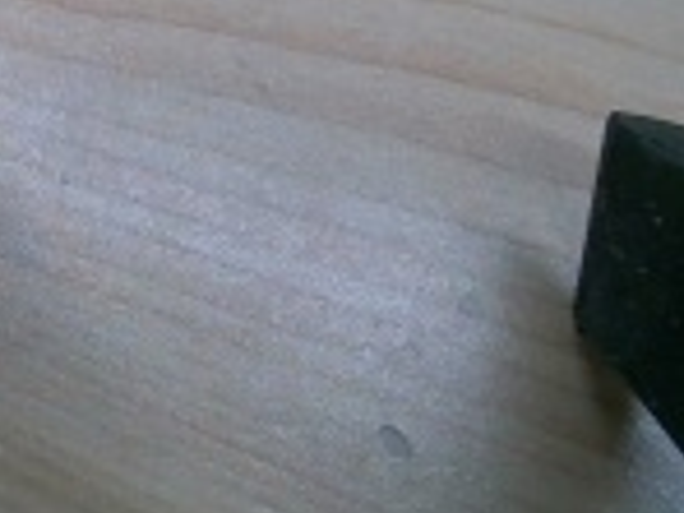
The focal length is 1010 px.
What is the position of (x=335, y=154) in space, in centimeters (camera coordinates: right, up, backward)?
(-0.1, 1.2, -11.4)

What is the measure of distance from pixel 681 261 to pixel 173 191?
0.05m

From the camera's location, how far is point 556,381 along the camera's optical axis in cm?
10.9

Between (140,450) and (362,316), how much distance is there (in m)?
0.03

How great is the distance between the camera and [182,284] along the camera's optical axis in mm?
106

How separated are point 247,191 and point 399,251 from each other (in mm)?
18

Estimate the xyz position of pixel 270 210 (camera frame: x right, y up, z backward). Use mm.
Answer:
(-8, 5, -110)

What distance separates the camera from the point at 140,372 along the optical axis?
0.10 m

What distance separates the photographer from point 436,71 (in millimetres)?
121

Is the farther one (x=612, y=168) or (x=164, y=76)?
(x=164, y=76)

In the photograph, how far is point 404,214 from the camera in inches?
4.45

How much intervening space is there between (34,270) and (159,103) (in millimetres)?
24

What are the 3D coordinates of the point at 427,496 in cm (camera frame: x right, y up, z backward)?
(0.7, -2.3, -10.2)

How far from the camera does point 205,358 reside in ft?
0.34

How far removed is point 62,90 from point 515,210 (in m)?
0.05

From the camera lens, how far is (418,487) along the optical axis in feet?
0.34

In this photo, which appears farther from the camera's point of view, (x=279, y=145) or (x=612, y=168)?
(x=279, y=145)

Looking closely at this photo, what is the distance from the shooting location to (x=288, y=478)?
0.10 meters

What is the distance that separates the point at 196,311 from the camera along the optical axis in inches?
4.13
